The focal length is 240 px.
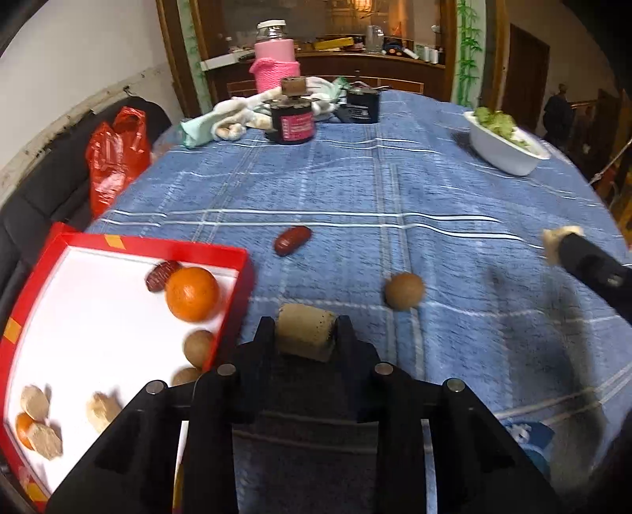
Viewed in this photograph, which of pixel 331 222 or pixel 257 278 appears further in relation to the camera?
pixel 331 222

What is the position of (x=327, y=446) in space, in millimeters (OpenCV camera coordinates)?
(12, 93, 94)

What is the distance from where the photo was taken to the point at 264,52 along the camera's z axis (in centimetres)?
29.2

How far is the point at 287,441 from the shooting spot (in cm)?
9.8

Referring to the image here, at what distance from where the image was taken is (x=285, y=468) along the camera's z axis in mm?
88

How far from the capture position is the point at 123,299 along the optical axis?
0.494 ft

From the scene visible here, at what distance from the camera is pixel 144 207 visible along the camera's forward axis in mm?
229

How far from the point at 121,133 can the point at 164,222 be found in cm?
65.6

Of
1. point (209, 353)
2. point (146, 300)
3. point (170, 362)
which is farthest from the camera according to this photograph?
point (146, 300)

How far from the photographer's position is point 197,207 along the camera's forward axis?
220 millimetres

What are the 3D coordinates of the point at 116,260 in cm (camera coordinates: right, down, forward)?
(-17.3, 0.1, 17.6)

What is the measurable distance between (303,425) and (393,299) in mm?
85

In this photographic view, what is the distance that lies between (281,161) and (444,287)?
211 millimetres

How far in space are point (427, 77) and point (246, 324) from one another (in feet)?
3.875

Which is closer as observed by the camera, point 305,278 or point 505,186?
point 305,278

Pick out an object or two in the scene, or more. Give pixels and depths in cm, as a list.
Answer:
- red tray [237,277]: 13.0 cm
- red date [160,276]: 15.0 cm
- red plastic bag [115,158]: 55.4 cm
- pink-sleeved bottle [275,59]: 30.0 cm
- brown round fruit [404,291]: 12.9 cm

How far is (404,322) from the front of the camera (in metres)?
0.134

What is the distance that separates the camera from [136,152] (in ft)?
1.802
